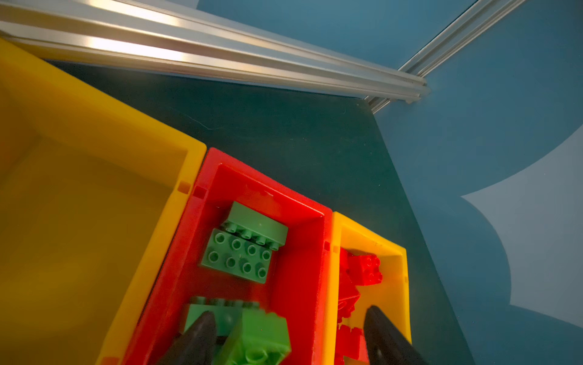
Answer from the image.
Operator: To shift the view from the red lego located at (365, 274) toward the green lego located at (246, 223), should the camera pan right or left?
Robot: left
Operator: If the red lego located at (365, 274) drifted to the right in the image and the green brick located at (227, 309) didn't move, would the two get closer horizontally?
Robot: no
